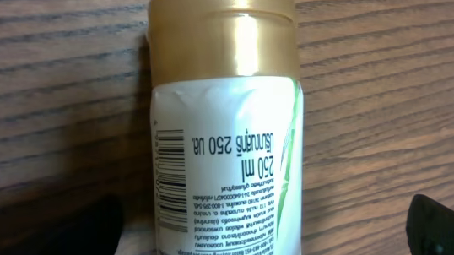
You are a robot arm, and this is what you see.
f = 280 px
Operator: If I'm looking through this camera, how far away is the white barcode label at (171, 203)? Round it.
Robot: From the lens, the white barcode label at (171, 203) is about 7 centimetres away.
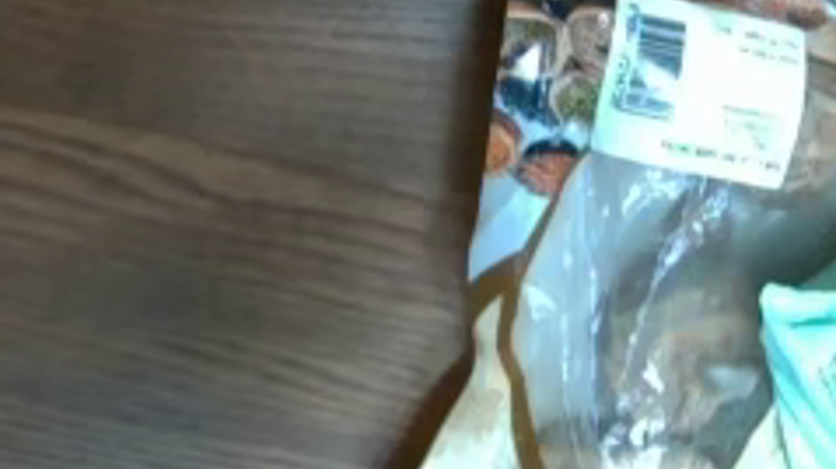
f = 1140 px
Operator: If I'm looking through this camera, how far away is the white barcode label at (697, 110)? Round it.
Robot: From the lens, the white barcode label at (697, 110) is about 27 centimetres away.
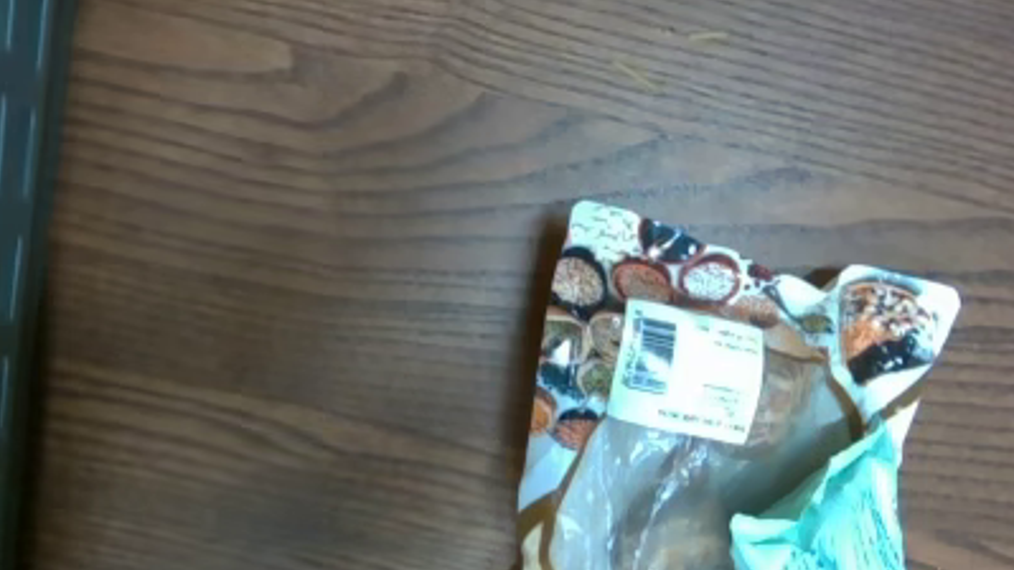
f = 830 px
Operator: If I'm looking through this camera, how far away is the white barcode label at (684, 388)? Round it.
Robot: From the lens, the white barcode label at (684, 388) is about 27 centimetres away.
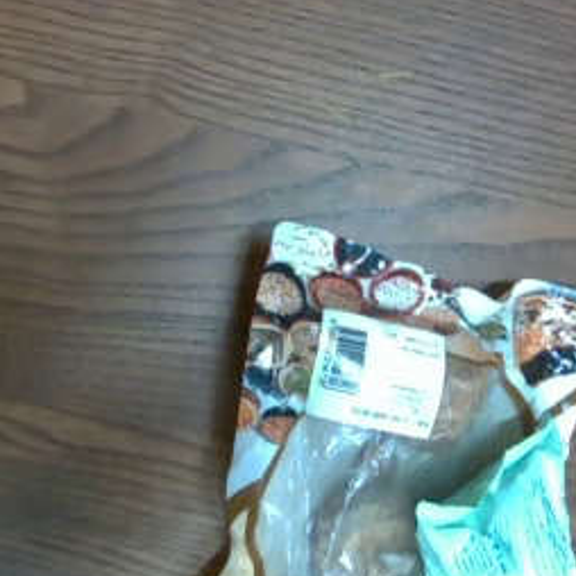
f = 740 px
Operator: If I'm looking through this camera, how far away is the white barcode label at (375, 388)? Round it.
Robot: From the lens, the white barcode label at (375, 388) is about 27 centimetres away.
